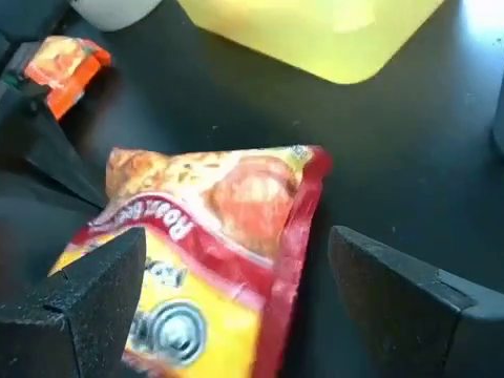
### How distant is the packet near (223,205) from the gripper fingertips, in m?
The gap from the gripper tips to the packet near (223,205) is around 0.040 metres.

